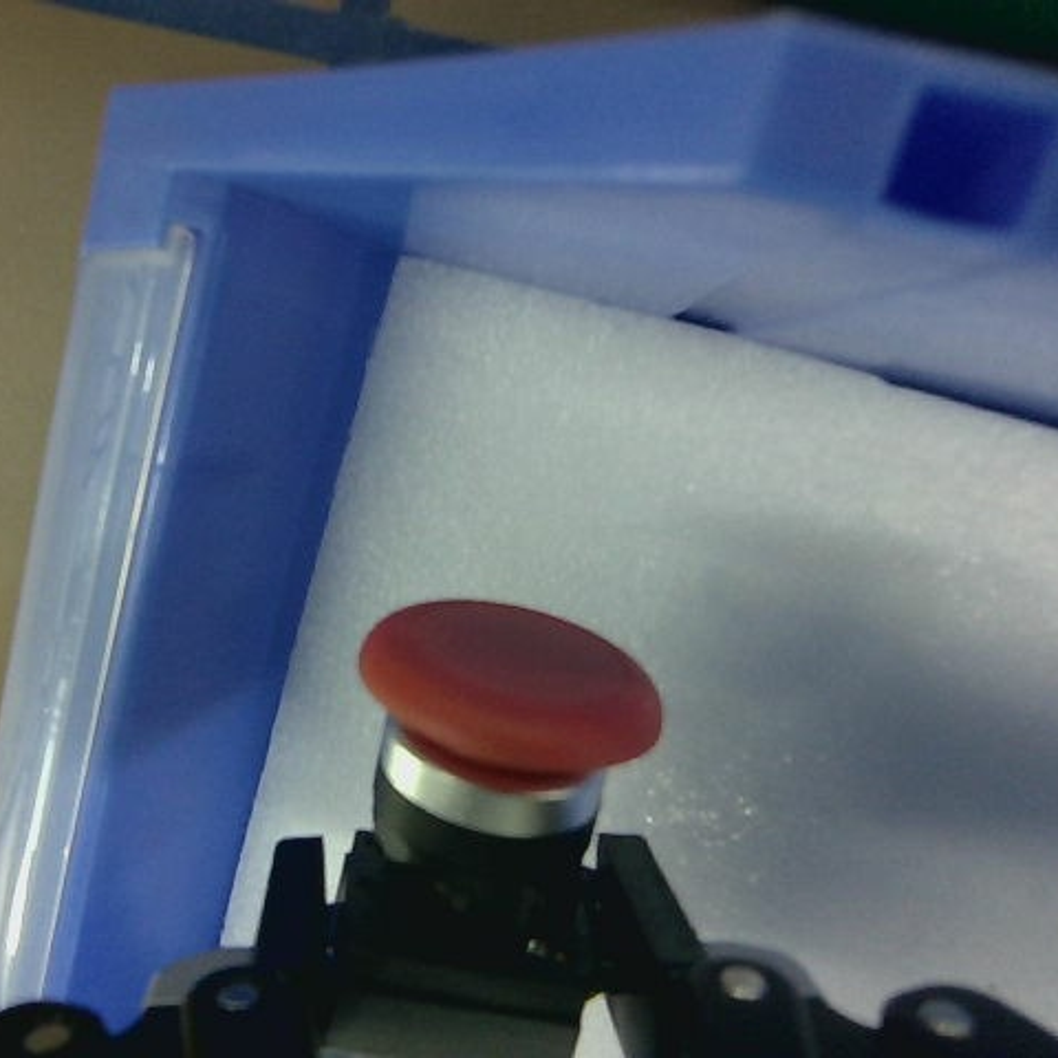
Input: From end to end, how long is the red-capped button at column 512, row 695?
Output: 4.2 centimetres
